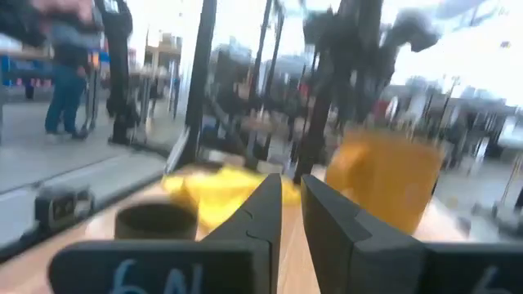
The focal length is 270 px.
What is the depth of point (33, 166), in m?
2.682
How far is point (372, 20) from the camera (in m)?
0.338
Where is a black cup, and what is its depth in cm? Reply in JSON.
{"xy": [153, 220], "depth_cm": 28.1}
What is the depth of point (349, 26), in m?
0.337
